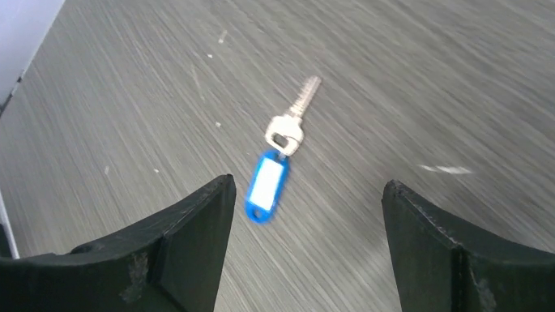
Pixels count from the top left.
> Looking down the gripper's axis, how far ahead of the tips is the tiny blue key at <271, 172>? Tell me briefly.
0.046 m along the approach axis.
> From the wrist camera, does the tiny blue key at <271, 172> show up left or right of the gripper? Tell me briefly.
Should be left.
